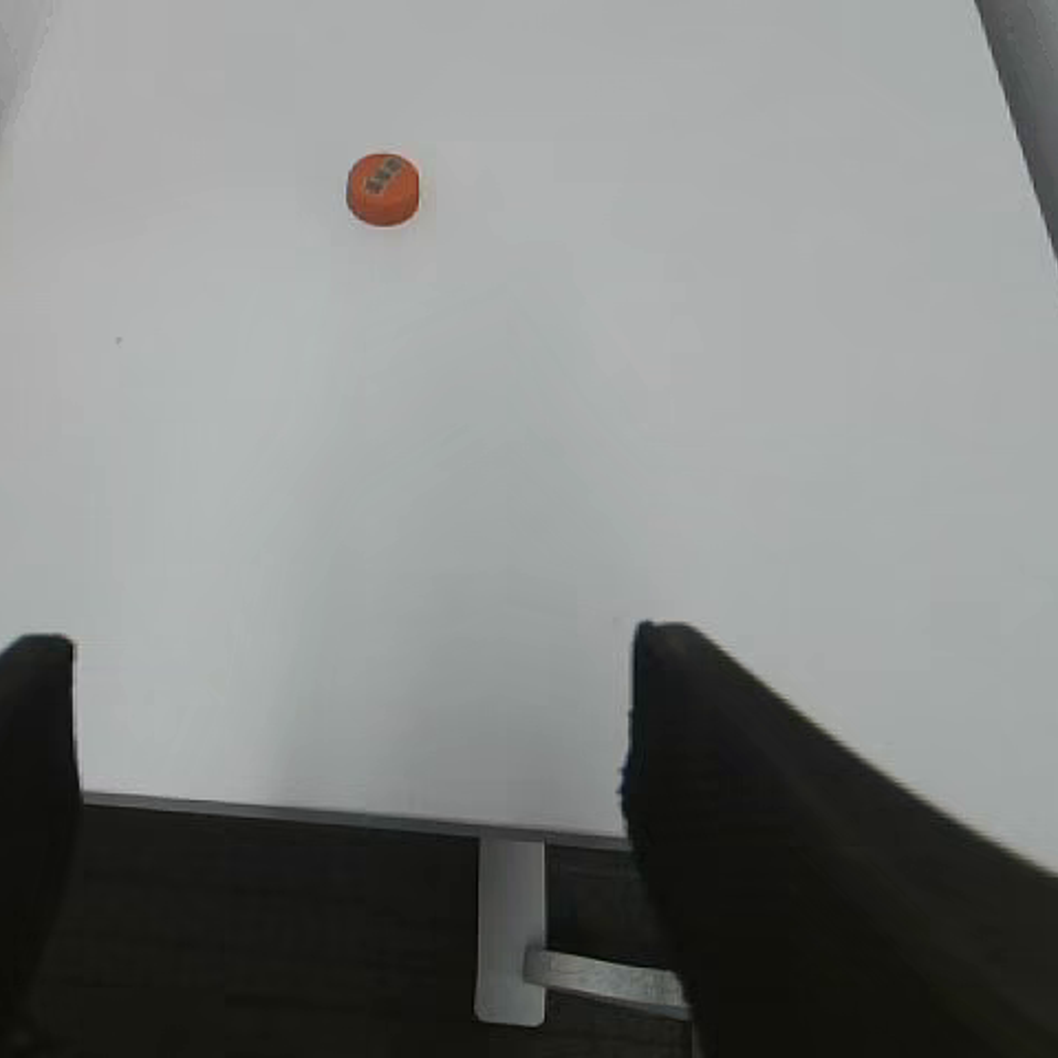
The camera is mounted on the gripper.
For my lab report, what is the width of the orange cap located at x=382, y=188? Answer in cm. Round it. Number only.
3
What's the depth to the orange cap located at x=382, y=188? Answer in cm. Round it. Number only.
43
